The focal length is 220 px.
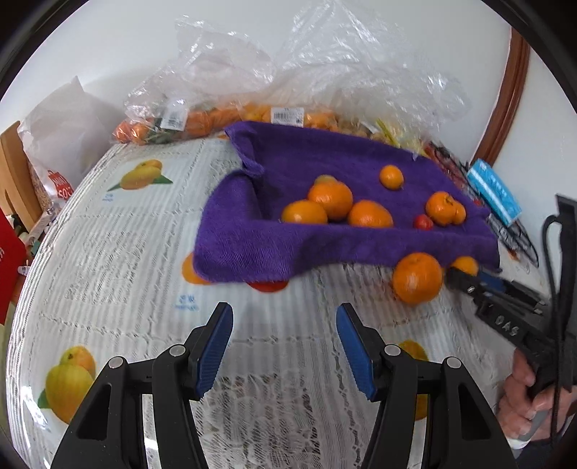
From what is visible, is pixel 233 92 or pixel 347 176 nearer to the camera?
pixel 233 92

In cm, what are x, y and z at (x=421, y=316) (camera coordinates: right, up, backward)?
(11.6, -5.7, -15.8)

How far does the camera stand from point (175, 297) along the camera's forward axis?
0.14 metres

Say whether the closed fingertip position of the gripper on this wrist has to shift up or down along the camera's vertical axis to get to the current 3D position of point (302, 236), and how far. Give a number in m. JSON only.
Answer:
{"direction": "up", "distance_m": 0.044}

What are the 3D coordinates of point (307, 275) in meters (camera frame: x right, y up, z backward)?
(0.017, -0.019, -0.170)

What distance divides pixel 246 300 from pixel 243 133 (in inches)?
7.28

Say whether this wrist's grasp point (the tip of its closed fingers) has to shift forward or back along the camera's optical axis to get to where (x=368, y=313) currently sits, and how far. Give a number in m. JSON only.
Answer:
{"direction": "forward", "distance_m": 0.025}

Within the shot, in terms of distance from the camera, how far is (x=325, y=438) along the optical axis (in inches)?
3.65

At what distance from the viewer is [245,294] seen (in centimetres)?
15.1

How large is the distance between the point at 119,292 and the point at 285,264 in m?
0.13

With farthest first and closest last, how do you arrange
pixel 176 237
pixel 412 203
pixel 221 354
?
pixel 412 203, pixel 176 237, pixel 221 354

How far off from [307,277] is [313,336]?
0.153ft

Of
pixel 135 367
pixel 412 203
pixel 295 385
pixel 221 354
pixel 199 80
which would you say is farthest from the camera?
pixel 412 203

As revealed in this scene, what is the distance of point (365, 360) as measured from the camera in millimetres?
72

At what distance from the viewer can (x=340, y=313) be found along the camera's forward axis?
0.11 m

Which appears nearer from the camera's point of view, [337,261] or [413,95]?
[337,261]

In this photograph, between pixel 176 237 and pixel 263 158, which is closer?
pixel 176 237

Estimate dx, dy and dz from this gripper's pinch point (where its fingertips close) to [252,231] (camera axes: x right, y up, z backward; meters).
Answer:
(-0.021, 0.047, -0.009)

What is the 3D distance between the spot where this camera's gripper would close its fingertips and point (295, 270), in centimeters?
3.4

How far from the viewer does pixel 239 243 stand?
14.3 cm

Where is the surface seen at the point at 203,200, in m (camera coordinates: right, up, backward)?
(-0.080, 0.049, -0.204)

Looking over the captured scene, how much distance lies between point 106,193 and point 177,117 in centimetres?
14.5

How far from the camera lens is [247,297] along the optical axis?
15.0 cm

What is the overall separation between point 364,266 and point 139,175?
273mm

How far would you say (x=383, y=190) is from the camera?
0.26 metres

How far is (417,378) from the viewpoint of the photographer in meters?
0.06

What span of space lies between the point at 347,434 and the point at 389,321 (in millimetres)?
90
